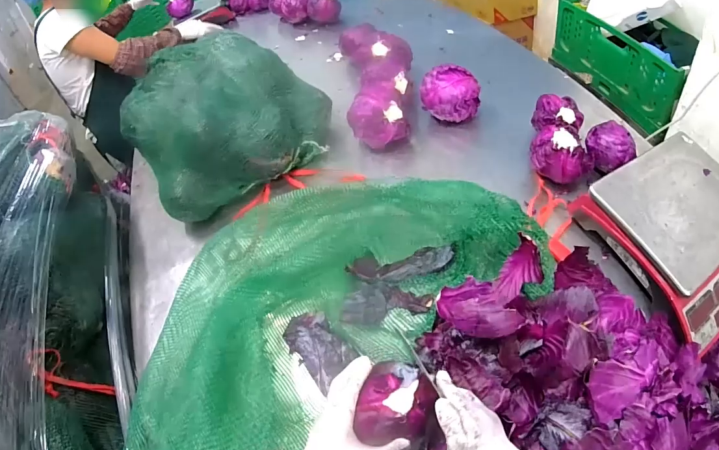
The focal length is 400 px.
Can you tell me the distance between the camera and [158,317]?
0.653 metres

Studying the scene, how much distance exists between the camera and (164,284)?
2.343ft

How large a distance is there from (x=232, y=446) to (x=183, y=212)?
1.552 feet

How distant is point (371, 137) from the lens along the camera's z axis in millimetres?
748

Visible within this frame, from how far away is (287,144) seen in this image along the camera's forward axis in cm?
75.4

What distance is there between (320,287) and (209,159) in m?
0.326

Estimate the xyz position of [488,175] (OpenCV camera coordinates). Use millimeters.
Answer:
(242, -97, 723)

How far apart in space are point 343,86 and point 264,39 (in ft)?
1.828

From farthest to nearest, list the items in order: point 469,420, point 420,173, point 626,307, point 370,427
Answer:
point 420,173
point 626,307
point 370,427
point 469,420

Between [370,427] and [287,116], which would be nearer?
[370,427]

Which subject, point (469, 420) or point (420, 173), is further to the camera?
point (420, 173)

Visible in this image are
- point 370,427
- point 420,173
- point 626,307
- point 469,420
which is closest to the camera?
point 469,420

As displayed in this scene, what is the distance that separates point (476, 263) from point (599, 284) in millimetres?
191

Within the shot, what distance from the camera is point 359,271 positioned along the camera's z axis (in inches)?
24.20

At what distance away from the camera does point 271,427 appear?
1.482 feet

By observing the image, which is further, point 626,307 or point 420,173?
point 420,173

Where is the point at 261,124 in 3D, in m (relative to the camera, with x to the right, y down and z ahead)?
(-0.183, -0.191, 0.720)

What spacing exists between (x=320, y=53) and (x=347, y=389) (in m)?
1.016

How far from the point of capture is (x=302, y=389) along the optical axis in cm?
54.3

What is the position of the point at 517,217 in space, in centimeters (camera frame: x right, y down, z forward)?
(21.7, -1.3, 52.2)

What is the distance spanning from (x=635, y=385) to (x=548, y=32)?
215.4 cm

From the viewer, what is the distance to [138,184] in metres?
0.949

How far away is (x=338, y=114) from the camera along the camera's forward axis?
2.973 ft
